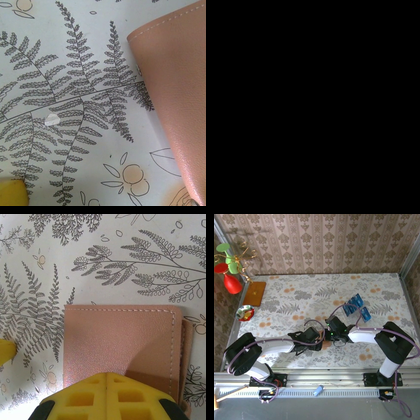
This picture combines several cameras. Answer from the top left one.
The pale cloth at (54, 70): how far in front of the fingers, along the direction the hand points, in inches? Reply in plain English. The gripper's remaining advance to be level with the pale cloth at (54, 70) is 1.0 inches.
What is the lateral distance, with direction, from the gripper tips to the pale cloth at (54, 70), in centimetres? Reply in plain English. The left/right displacement of the pale cloth at (54, 70) relative to the tool tip is 3.2 centimetres left.
